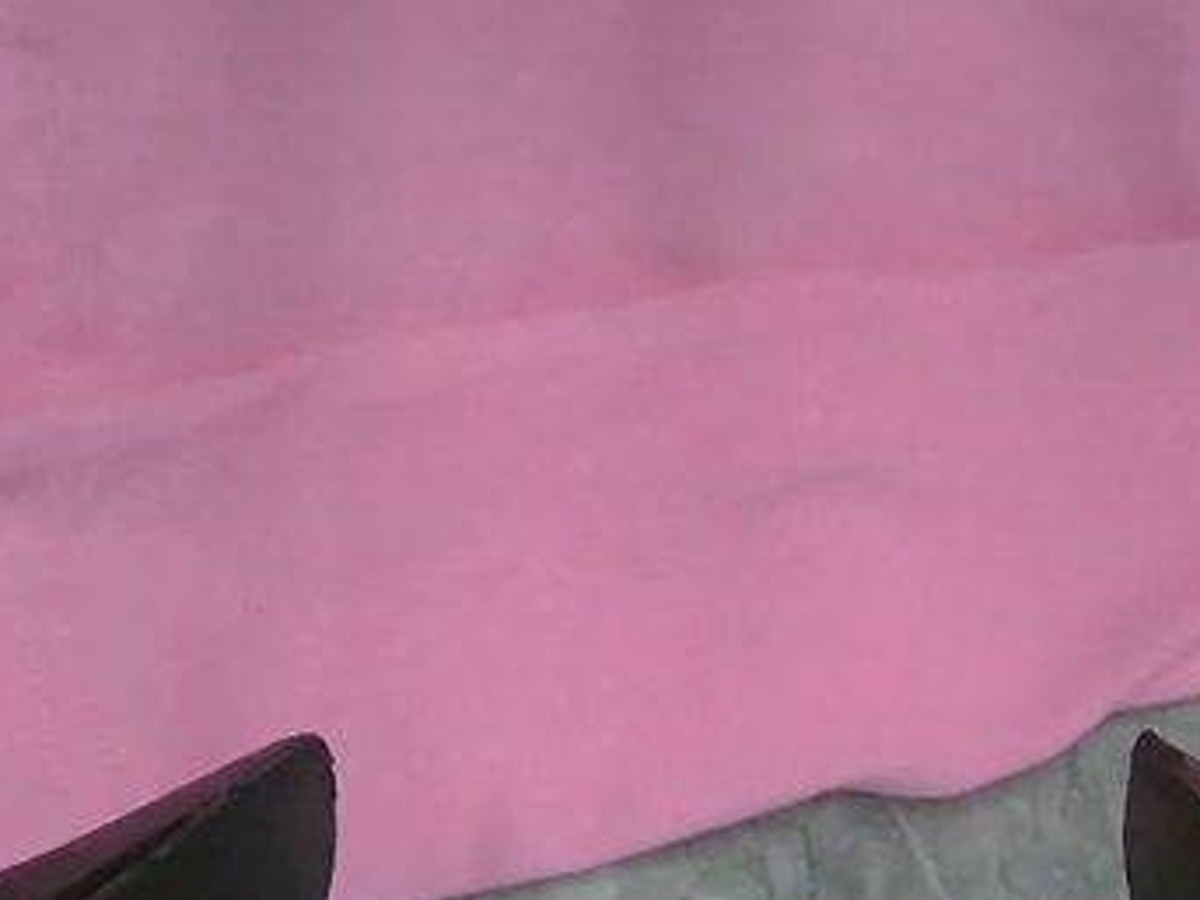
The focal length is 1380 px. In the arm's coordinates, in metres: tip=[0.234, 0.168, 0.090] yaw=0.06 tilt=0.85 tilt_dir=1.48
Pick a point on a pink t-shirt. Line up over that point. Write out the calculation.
Pink t-shirt: pixel (645, 306)
Going straight down, the gripper lands at: (659, 696)
Offset right in the picture ≈ -0.002 m
Offset up in the picture ≈ 0.063 m
Picture right, in the arm's axes = (cos(yaw), sin(yaw)) = (cos(0.06), sin(0.06)) = (0.998, 0.060)
Picture up, in the arm's axes = (-sin(yaw), cos(yaw)) = (-0.060, 0.998)
Move = offset right · picture right + offset up · picture up = -0.002 · (0.998, 0.060) + 0.063 · (-0.060, 0.998) = (-0.006, 0.063) m
Target = tip + move = (0.234, 0.168) + (-0.006, 0.063) = (0.228, 0.231) m
Distance to move = √((-0.006)² + 0.063²) = 0.063 m
Lined up before moving (within 0.02 m)? 0.063 ≥ 0.02, so no
